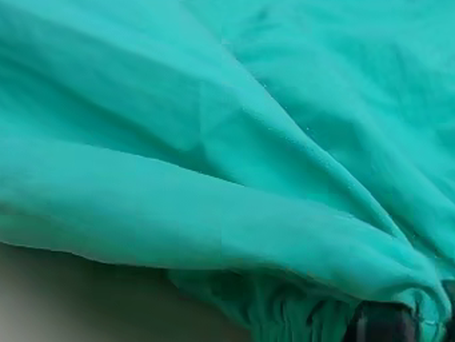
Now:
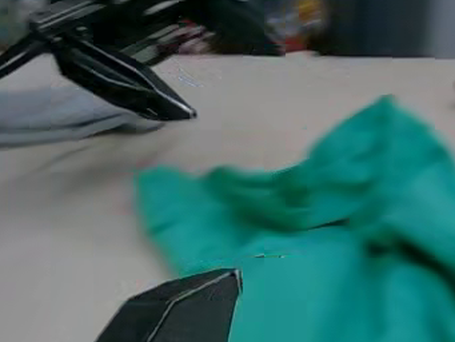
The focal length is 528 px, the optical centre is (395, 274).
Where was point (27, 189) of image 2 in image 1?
out of view
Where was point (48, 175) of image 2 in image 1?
out of view
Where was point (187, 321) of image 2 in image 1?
on the gripper
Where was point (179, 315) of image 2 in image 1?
on the gripper
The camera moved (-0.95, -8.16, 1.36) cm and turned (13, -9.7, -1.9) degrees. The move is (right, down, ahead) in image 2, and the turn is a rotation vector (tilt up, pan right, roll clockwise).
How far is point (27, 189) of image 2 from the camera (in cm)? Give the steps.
Same point in image 1: out of view, so can't triangulate
Depth ≈ 34.0 cm
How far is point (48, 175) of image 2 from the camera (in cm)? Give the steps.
Same point in image 1: out of view, so can't triangulate
Depth ≈ 35.9 cm
